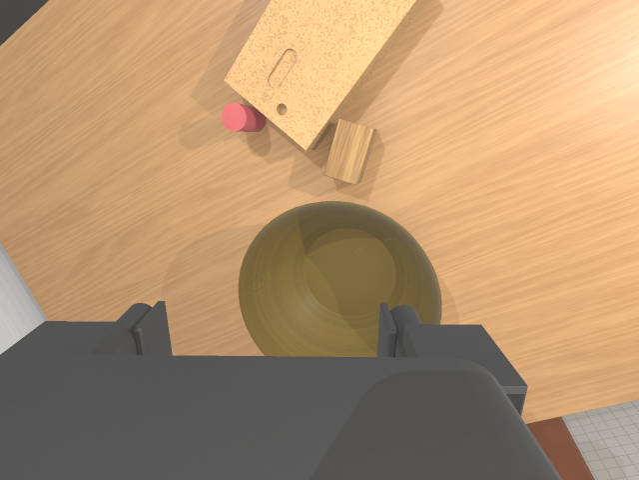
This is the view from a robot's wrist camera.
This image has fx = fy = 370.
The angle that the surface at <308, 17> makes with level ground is 0°.
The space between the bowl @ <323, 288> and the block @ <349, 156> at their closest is 0.9 inches.
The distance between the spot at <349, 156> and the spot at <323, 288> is 5.8 inches.
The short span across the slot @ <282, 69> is 0.6 inches.
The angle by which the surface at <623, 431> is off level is 90°.
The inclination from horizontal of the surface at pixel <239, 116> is 0°.
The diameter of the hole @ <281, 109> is 0.4 inches.
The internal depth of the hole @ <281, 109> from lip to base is 0.3 inches.
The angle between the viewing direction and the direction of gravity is 20°.
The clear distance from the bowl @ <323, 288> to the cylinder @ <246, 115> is 3.6 inches.
